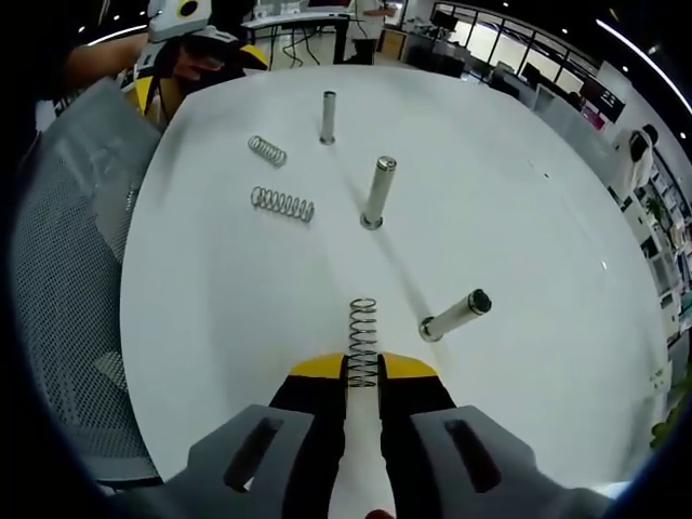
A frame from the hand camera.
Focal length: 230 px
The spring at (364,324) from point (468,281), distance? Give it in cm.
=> Approximately 8.5 cm.
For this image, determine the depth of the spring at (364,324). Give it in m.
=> Somewhere near 0.132 m.
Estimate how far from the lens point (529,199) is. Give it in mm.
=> It's about 228 mm away.
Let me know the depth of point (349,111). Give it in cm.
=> Point (349,111) sits about 27.4 cm away.
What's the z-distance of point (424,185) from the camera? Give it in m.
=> Close to 0.204 m.
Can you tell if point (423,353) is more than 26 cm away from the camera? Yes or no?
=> No.
